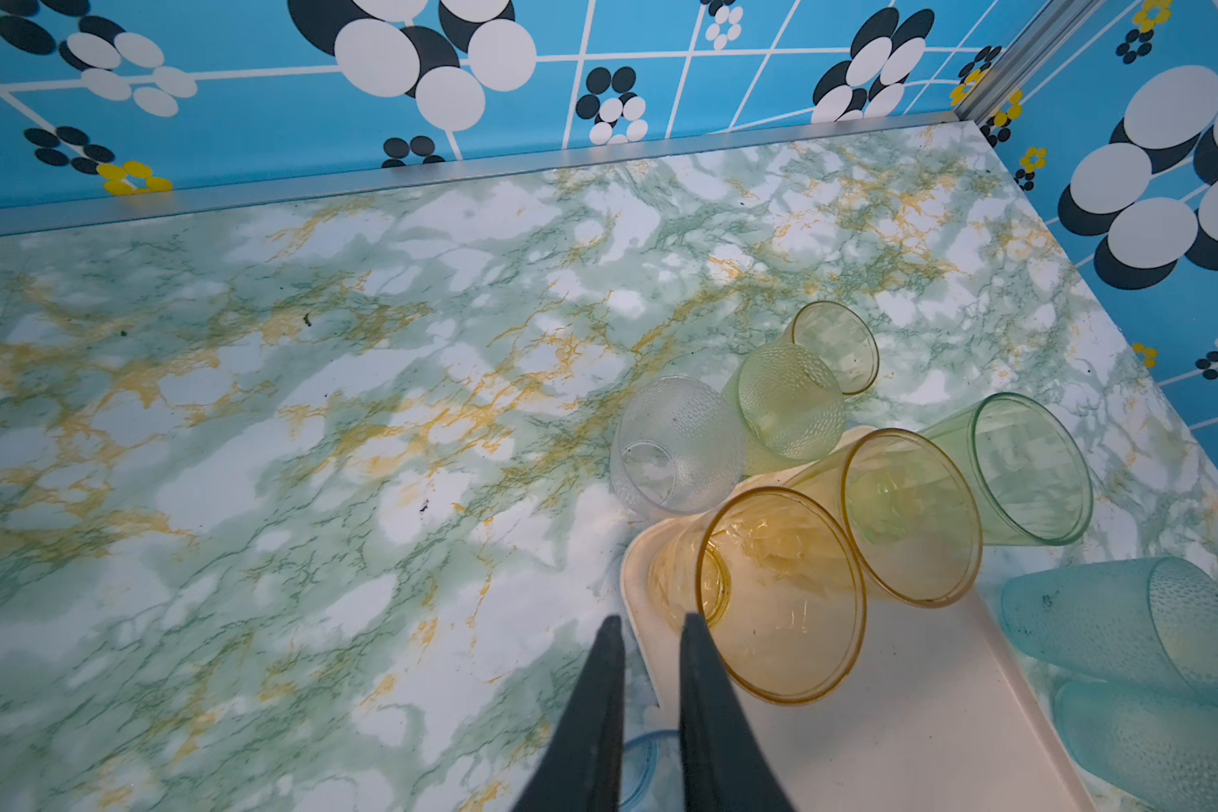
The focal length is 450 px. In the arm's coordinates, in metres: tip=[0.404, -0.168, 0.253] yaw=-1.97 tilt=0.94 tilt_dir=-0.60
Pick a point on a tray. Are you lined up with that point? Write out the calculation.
Tray: pixel (930, 731)
Where the gripper would land if lowered straight down: (553, 620)
Error right in the image ≈ 0.281 m
Error up in the image ≈ -0.072 m
Image right, in the arm's axes = (cos(yaw), sin(yaw)) = (cos(-1.97), sin(-1.97)) = (-0.389, -0.921)
Image up, in the arm's axes = (-sin(yaw), cos(yaw)) = (0.921, -0.389)
Move = error right × image right + error up × image up = 0.281 × (-0.389, -0.921) + (-0.072) × (0.921, -0.389) = (-0.176, -0.231) m
Goal = tip + move = (0.404, -0.168) + (-0.176, -0.231) = (0.228, -0.399) m
Length of the move = √((-0.176)² + (-0.231)²) = 0.290 m
Lined up (within 0.02 m)? 0.290 ≥ 0.02, so no
